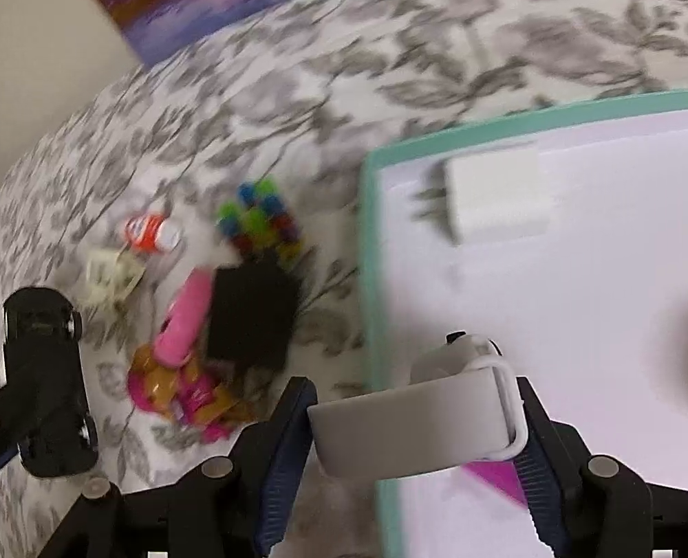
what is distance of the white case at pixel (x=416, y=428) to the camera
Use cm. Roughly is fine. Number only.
8
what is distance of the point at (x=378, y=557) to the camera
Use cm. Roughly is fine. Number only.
16
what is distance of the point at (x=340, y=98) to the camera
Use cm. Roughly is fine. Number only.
27
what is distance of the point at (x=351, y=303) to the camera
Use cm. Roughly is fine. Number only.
21
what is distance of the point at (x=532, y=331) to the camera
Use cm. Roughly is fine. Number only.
17
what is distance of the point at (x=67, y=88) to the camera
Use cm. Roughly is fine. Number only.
51
